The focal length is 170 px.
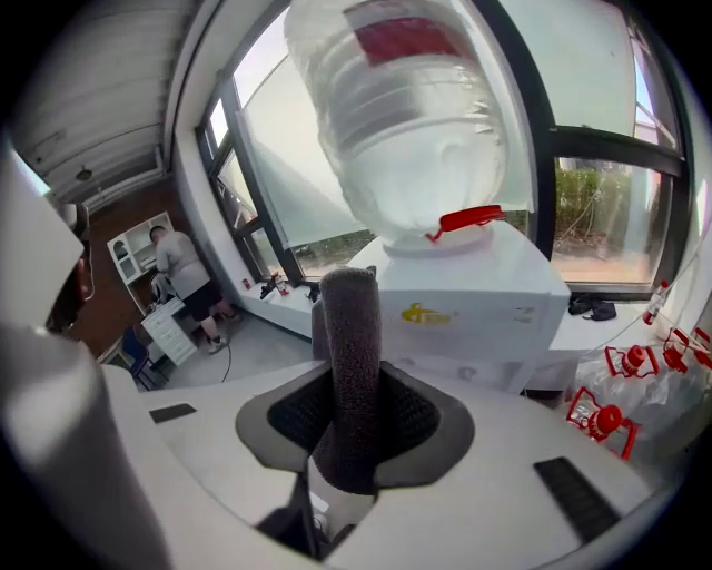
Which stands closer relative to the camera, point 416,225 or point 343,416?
point 343,416

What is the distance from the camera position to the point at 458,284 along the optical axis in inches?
5.99

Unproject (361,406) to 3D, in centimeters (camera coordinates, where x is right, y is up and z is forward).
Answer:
(0.2, -7.0, 8.2)

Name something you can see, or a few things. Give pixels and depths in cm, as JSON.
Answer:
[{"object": "rolled cloth", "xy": [350, 333], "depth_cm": 8.5}, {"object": "dispenser", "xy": [477, 301], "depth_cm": 14.2}]

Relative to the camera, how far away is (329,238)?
4.097ft

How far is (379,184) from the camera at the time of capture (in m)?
0.183

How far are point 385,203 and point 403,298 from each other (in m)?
0.119

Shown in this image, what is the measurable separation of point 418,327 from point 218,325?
3099 millimetres

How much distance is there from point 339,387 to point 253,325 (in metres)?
2.292

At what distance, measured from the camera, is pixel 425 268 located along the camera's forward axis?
0.195 metres

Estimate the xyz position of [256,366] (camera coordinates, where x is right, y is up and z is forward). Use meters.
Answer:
(-0.899, -0.770, 1.292)

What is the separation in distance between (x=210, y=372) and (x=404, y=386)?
2240mm

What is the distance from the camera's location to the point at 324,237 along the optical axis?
3.871 feet

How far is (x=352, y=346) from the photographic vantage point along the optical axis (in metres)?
0.084

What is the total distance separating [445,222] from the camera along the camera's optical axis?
0.567ft

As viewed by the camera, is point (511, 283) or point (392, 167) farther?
point (392, 167)

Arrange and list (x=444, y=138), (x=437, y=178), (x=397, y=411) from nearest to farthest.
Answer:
(x=397, y=411) → (x=444, y=138) → (x=437, y=178)

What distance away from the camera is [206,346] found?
171.8 cm
